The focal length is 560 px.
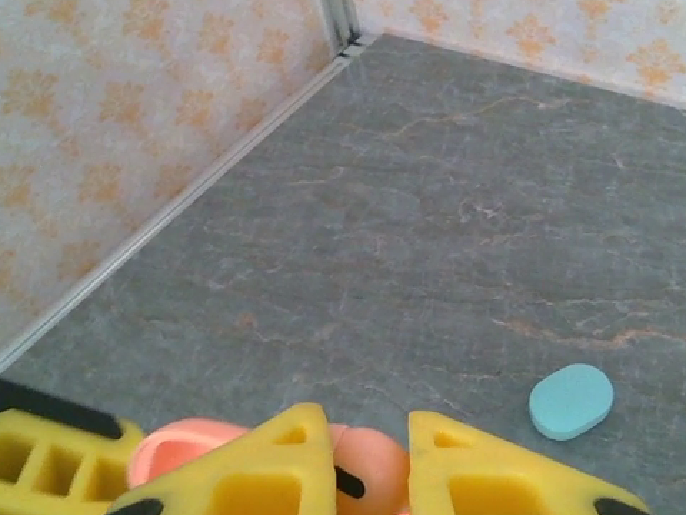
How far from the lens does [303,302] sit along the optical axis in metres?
0.514

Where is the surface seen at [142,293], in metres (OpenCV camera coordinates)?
(-0.199, 0.035, 0.568)

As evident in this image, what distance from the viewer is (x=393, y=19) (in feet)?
2.447

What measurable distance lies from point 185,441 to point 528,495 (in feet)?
0.261

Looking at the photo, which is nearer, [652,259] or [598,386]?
[598,386]

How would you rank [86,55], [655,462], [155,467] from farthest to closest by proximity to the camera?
1. [86,55]
2. [655,462]
3. [155,467]

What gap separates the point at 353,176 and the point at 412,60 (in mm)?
213

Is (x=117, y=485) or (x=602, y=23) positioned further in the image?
(x=602, y=23)

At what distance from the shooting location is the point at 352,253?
1.753 ft

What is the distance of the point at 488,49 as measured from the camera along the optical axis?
26.52 inches

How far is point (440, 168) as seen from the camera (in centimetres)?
57.6

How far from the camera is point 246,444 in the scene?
0.080m

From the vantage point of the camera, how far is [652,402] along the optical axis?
0.387 meters

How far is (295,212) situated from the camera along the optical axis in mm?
587

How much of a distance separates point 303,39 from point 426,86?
0.714ft

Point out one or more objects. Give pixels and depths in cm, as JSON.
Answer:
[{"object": "coral-pink earbud", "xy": [368, 479], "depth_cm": 8.9}]

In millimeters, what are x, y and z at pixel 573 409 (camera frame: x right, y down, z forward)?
(157, 103, 375)

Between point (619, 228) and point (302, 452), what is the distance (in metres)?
0.477
